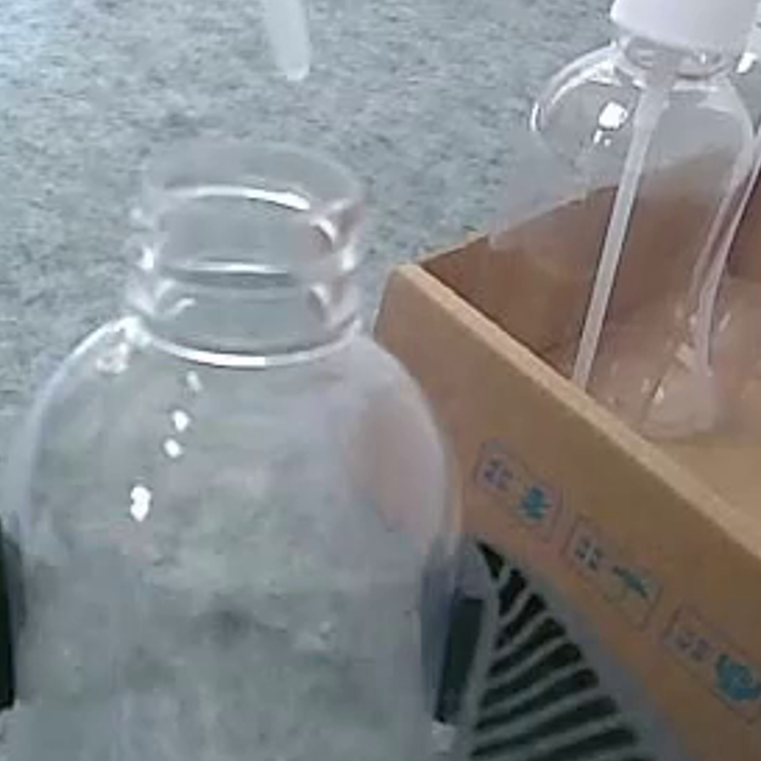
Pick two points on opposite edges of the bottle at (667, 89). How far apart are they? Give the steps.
Physical size: about 3.2 cm
Opposite edges: (579, 58), (748, 118)
Size in pixels = sqrt((748 - 579)^2 + (118 - 58)^2) = 179 px
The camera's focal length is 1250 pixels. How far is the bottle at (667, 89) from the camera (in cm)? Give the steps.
Distance from the camera = focal length * physical size / size in pixels = 1250 * 3.2 / 179 = 22.3 cm
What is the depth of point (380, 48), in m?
0.463
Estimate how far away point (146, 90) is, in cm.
41.9
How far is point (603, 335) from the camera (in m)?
0.277
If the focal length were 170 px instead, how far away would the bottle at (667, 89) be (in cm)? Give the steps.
Distance from the camera = focal length * physical size / size in pixels = 170 * 3.2 / 179 = 3.0 cm
